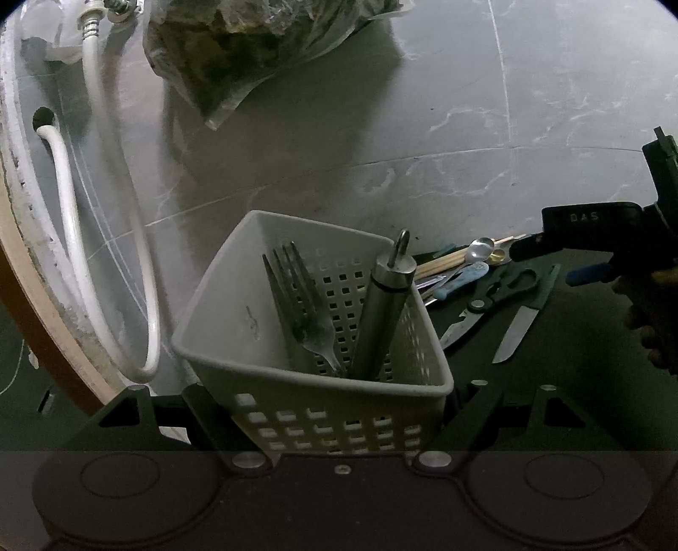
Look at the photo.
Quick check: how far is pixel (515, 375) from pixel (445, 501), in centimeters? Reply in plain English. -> My estimate is 22.8 cm.
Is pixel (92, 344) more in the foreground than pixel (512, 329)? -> nope
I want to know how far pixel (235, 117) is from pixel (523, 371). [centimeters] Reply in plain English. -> About 39.3 cm apart.
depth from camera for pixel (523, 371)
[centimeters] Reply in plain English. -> I'd estimate 23.6 cm.
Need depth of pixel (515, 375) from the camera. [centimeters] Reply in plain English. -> Its depth is about 23.4 cm.
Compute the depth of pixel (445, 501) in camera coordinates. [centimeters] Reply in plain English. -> Close to 4.7 cm.
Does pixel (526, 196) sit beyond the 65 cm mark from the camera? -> nope
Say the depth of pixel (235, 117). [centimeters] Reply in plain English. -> I'd estimate 31.1 cm.
